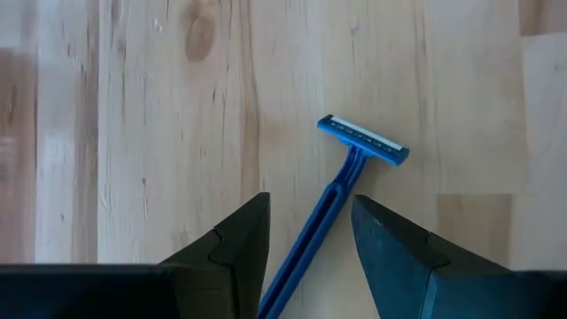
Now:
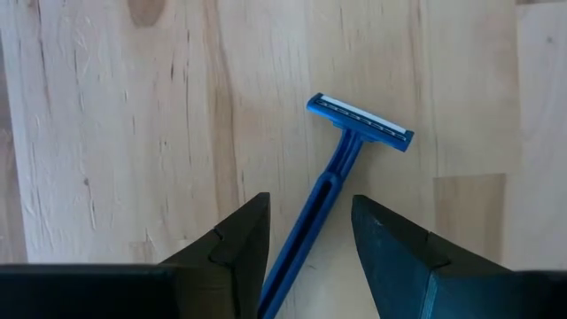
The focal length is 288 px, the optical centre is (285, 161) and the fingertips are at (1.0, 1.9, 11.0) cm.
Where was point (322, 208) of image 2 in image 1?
[328, 214]
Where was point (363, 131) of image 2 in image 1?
[365, 148]
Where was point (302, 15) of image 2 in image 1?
[319, 50]
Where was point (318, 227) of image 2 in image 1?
[324, 230]
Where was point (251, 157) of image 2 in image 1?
[271, 167]
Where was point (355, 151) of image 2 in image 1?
[360, 165]
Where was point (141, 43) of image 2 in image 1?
[192, 74]
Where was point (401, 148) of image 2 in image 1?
[396, 163]
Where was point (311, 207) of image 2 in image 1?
[318, 212]
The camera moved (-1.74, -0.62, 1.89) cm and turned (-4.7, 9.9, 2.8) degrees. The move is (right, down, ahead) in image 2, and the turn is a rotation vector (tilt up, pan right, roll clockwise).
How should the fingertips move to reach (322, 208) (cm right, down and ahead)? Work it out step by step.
In image 1: (328, 214)
Lens distortion: small
Without the rotation = (328, 214) rotated by (4.7, -9.9, -2.8) degrees = (280, 188)
Disparity in x = 280 - 322 = -42 px
Pixels from centre = 280 - 285 = -5 px
Depth = (focal length * move right - pixels from centre * move ahead) / disparity = (288 * (-1.74) - (-5) * 1.89) / (-42) = (-501.12 - (-9.45)) / (-42) = -491.67 / (-42) = 11.7 cm
Right of the camera = (x - centre x) * depth / focal length = (322 - 285) * 11.7 / 288 = 1.5 cm
Down from the camera = (y - centre y) * depth / focal length = (208 - 161) * 11.7 / 288 = 1.9 cm
From the fingertips = (right, down, depth) - fingertips = (1.5, 1.9, 11.7) - (1.0, 1.9, 11.0) = (0.5, 0.0, 0.7) cm
If I closed now, would that point be between the fingertips? maybe
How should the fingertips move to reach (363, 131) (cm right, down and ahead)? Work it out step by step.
In image 1: (365, 148)
Lens distortion: small
Without the rotation = (365, 148) rotated by (4.7, -9.9, -2.8) degrees = (312, 122)
Disparity in x = 312 - 363 = -51 px
Pixels from centre = 312 - 285 = 27 px
Depth = (focal length * move right - pixels from centre * move ahead) / disparity = (288 * (-1.74) - 27 * 1.89) / (-51) = (-501.12 - 51.03) / (-51) = -552.15 / (-51) = 10.8 cm
Right of the camera = (x - centre x) * depth / focal length = (363 - 285) * 10.8 / 288 = 2.9 cm
Down from the camera = (y - centre y) * depth / focal length = (131 - 161) * 10.8 / 288 = -1.1 cm
From the fingertips = (right, down, depth) - fingertips = (2.9, -1.1, 10.8) - (1.0, 1.9, 11.0) = (1.9, -3.0, -0.2) cm
If I closed now, would that point be between the fingertips? no
